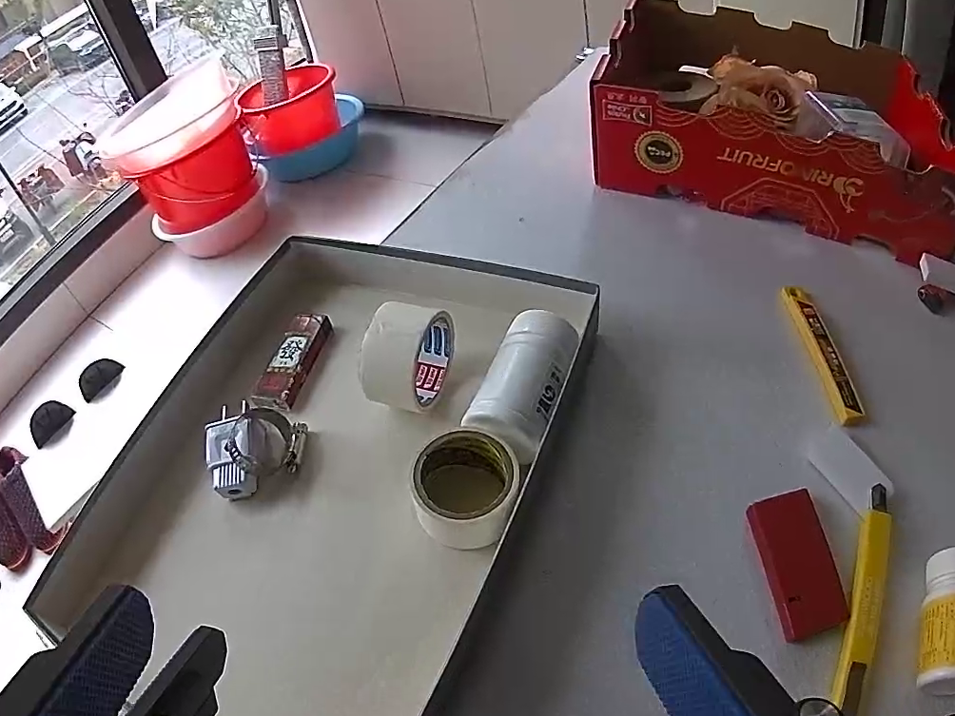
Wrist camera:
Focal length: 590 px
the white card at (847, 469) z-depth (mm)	225
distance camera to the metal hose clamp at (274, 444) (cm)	30.5
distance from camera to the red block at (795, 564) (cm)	21.0
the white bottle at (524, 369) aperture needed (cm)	3.5
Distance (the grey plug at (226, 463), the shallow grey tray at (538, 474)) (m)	0.156
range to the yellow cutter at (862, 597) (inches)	7.4
